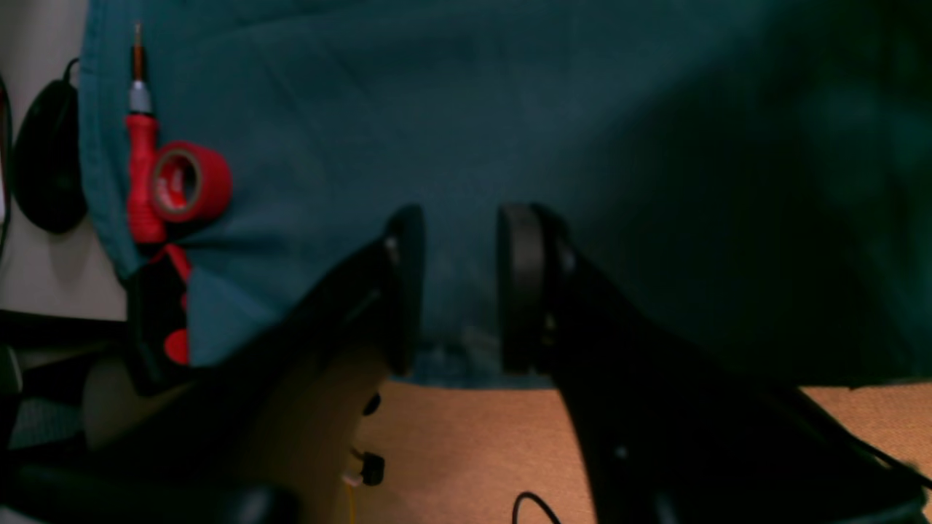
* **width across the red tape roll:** 50 millimeters.
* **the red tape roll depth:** 246 millimeters.
